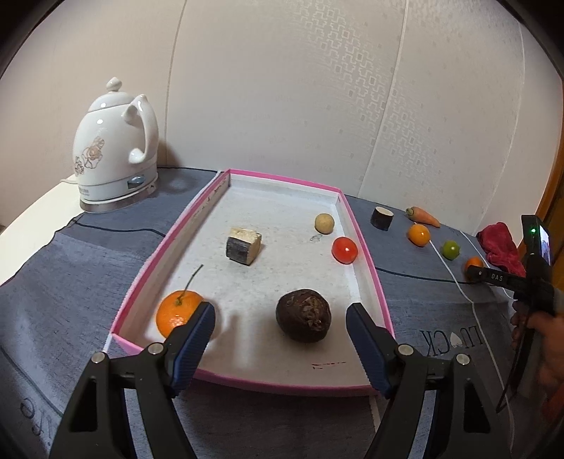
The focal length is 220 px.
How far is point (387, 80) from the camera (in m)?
0.257
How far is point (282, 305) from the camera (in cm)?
15.3
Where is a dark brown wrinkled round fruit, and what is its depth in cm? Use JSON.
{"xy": [302, 311], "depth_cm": 14.7}
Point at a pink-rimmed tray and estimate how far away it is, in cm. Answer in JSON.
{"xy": [249, 352], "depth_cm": 13.7}
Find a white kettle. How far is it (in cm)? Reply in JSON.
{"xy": [116, 139], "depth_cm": 19.6}
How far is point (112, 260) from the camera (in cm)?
16.8
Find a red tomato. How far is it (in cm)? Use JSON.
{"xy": [345, 250], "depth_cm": 22.3}
